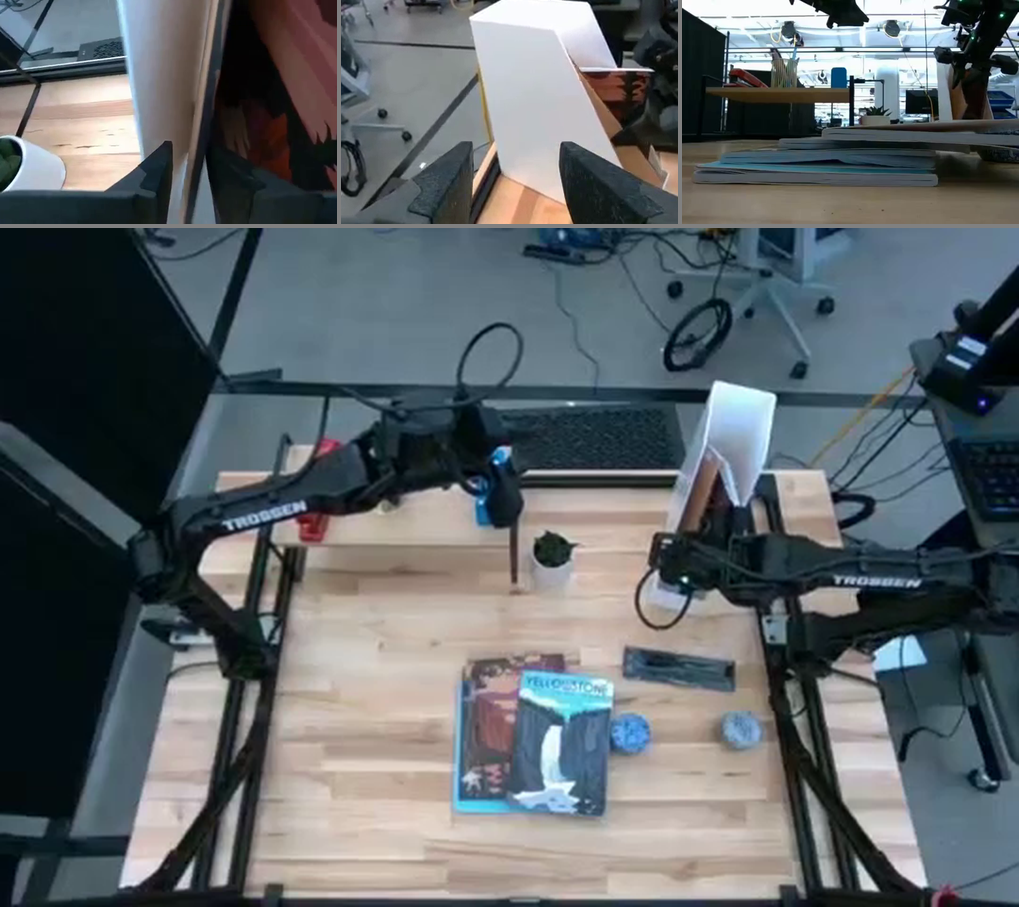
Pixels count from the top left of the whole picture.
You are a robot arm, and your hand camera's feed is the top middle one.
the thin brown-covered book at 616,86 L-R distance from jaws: Right 13.9 cm.
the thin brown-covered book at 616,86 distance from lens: 36.4 cm.
